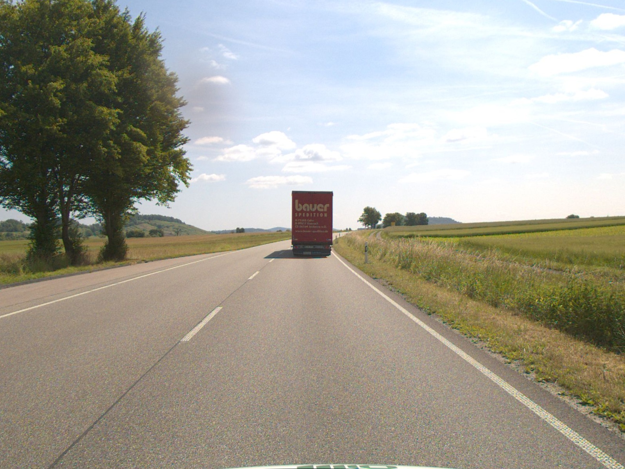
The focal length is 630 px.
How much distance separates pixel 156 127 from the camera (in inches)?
1250

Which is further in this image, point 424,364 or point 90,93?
point 90,93

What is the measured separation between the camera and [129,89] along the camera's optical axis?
1227 inches

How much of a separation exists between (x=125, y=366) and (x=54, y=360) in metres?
1.05

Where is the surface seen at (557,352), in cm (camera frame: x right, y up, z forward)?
(310, -142, 799)

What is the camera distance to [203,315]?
11.8 meters

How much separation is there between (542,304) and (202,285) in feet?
33.1

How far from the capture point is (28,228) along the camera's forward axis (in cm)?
2959

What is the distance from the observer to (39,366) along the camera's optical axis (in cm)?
730

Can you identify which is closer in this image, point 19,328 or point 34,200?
point 19,328

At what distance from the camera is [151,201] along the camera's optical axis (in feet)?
135

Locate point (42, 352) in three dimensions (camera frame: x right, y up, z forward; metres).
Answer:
(-3.46, -1.44, 8.10)

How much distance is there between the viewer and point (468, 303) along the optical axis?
14.2 meters

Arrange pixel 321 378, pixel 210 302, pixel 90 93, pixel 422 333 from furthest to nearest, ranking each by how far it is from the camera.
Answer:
pixel 90 93, pixel 210 302, pixel 422 333, pixel 321 378

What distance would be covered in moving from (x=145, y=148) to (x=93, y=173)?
4548 mm

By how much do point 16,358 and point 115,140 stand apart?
23.0m

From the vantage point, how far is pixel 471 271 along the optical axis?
61.0 ft

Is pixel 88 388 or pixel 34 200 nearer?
pixel 88 388

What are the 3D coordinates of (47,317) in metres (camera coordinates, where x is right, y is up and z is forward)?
(-4.92, -1.46, 11.70)

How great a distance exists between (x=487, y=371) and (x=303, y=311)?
576 cm

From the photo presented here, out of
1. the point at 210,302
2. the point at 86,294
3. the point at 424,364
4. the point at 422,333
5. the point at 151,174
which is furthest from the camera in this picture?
the point at 151,174

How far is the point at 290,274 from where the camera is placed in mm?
23169

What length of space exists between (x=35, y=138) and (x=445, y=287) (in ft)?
64.8
